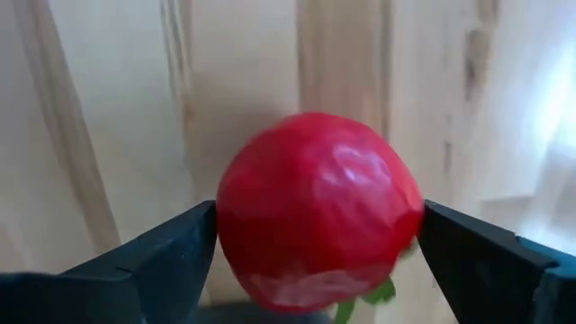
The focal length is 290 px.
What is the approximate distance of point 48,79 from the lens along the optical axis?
11.1 centimetres

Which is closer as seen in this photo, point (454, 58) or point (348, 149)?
point (348, 149)

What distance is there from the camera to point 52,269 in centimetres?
14.0

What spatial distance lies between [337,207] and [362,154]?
17 mm

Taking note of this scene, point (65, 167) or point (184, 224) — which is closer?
point (184, 224)

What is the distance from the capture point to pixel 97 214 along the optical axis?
5.23 inches

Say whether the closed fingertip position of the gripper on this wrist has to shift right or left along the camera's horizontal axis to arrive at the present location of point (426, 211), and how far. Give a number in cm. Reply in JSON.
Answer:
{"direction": "right", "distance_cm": 3.4}

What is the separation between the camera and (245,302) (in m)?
0.162

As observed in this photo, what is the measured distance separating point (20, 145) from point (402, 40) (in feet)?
0.539

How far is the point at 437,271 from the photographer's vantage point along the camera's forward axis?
0.092 m

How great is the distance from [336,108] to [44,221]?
141mm

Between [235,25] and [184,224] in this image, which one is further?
[235,25]

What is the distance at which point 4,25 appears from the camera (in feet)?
0.340

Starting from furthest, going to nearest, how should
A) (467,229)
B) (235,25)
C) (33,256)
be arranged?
(33,256)
(235,25)
(467,229)

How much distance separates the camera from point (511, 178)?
0.512 feet

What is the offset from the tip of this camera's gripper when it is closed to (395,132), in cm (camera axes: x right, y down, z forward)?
(3.8, -3.3, 2.9)

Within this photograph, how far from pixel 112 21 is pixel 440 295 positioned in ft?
0.725

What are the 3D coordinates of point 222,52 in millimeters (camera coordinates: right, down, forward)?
(-28, -44, 116)

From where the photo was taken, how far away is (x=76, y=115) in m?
0.117

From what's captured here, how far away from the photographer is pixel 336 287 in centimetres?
8.9

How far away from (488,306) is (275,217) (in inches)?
2.30

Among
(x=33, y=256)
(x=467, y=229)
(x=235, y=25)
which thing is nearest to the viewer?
(x=467, y=229)

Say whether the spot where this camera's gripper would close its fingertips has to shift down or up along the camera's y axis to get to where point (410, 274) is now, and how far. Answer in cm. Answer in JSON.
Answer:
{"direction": "down", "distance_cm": 4.7}

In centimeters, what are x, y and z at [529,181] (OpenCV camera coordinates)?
(12.9, 1.0, 15.8)

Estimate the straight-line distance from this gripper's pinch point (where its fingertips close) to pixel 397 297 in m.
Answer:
0.105

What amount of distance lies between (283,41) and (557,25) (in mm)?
124

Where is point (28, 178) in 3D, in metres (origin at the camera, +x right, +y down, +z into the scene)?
(-0.113, 0.006, 0.123)
